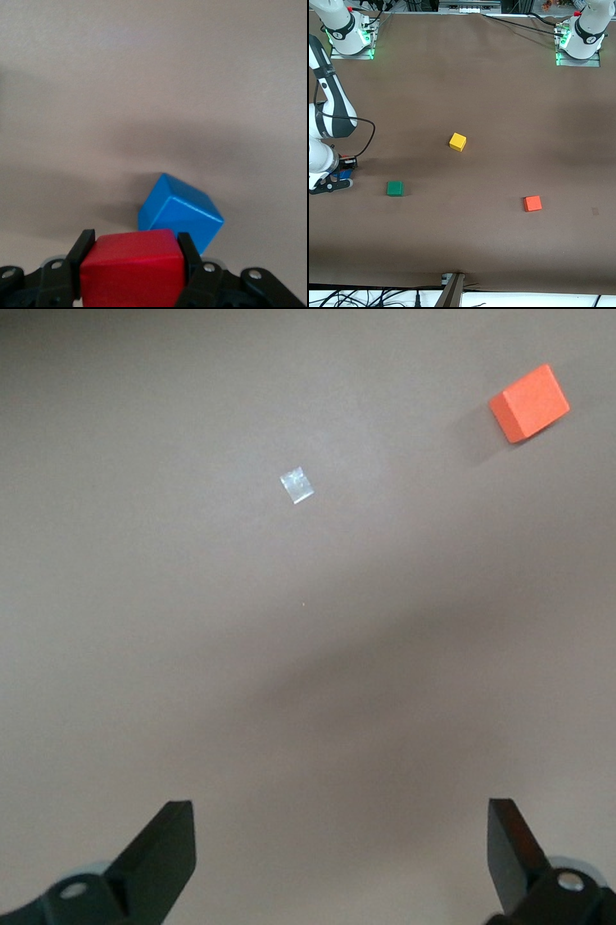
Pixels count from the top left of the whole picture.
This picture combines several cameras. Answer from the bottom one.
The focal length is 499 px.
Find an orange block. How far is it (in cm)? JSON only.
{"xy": [533, 403], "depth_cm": 46.5}
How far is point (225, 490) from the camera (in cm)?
50.5
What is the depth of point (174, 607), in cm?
52.7
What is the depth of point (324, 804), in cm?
59.2
